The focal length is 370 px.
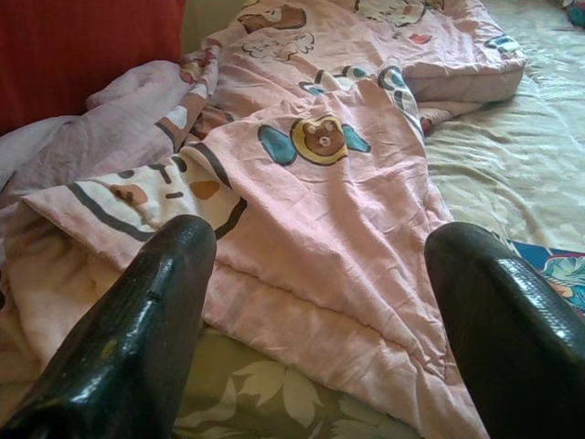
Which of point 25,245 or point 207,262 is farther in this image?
point 25,245

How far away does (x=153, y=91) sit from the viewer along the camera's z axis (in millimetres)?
483

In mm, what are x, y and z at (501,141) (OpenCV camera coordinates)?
(321, -117, 558)

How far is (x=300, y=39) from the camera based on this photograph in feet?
2.564

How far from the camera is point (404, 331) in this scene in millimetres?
296

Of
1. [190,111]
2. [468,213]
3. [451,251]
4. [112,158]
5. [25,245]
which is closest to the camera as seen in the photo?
[451,251]

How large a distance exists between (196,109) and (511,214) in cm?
43.0

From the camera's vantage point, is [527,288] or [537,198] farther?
[537,198]

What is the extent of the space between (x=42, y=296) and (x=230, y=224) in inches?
6.25

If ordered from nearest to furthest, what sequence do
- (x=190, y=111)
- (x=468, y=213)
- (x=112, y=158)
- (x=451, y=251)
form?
(x=451, y=251) → (x=112, y=158) → (x=468, y=213) → (x=190, y=111)

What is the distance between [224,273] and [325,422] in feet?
0.491

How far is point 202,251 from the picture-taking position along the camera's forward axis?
9.3cm

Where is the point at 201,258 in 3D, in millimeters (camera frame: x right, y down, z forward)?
(-22, 10, 92)

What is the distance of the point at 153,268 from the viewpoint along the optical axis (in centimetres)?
7.1

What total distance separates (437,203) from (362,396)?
22.4 centimetres

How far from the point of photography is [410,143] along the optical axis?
17.32 inches

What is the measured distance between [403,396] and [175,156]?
307mm

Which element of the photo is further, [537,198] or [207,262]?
[537,198]

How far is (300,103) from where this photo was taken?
467 millimetres

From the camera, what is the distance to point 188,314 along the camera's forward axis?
8.1 centimetres

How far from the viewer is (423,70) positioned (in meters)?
0.558

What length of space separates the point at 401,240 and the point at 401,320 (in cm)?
8.5

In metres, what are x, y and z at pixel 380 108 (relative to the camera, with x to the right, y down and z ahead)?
(0.116, -0.143, 0.481)
